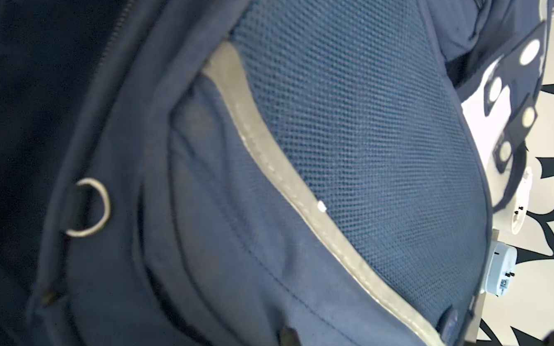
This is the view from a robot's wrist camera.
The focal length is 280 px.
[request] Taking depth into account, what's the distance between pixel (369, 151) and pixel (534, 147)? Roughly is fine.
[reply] Approximately 72 cm
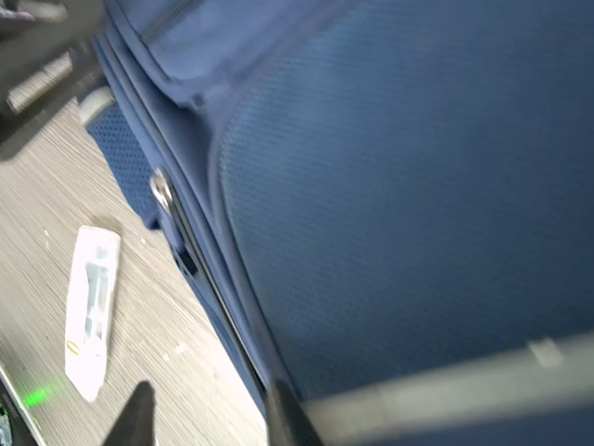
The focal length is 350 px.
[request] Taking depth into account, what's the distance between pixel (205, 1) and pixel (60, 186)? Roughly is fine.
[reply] Approximately 26 cm
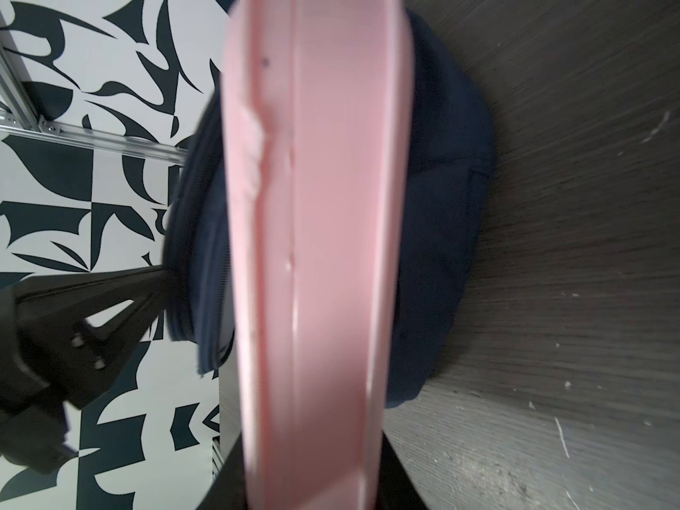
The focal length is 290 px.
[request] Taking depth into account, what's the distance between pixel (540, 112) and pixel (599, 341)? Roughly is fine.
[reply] Approximately 11 cm
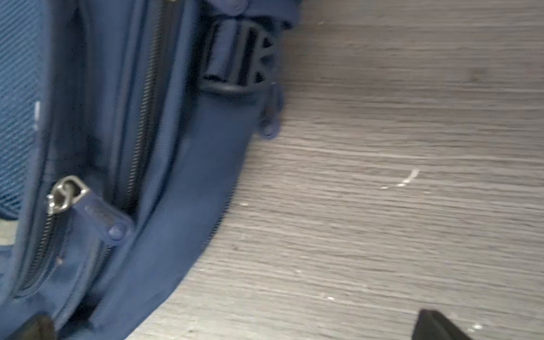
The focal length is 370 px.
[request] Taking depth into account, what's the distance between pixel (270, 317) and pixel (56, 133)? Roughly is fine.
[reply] Approximately 14 cm
